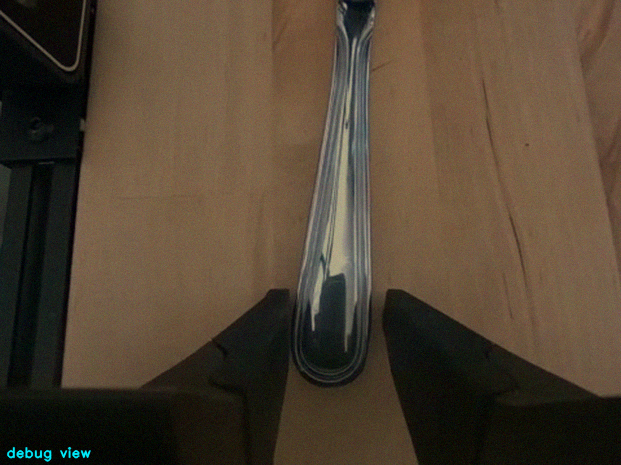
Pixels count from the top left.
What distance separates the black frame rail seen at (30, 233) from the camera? 117 mm
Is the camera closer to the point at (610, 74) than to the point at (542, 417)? nope
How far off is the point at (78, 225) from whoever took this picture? 117 mm
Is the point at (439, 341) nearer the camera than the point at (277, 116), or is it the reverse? the point at (439, 341)
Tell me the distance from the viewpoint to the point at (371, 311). 111 mm
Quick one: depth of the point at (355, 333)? 107 mm
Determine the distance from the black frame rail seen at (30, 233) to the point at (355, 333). 95 mm
